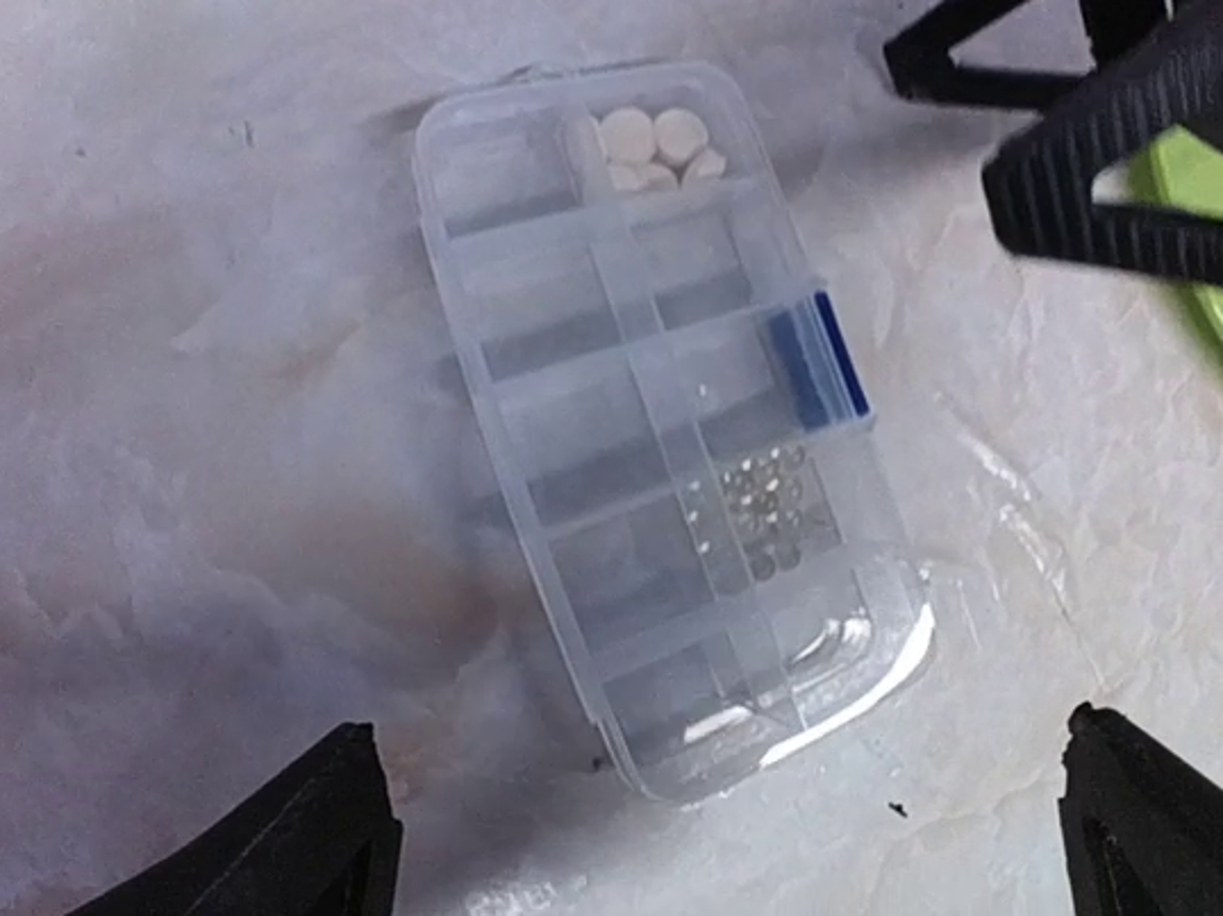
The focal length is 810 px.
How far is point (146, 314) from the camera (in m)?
0.121
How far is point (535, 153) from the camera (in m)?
0.157
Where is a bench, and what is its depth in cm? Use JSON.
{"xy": [194, 101], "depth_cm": 13.1}
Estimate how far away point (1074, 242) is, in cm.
10.3
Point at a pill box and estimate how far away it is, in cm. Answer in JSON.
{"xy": [646, 419], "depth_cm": 15.4}
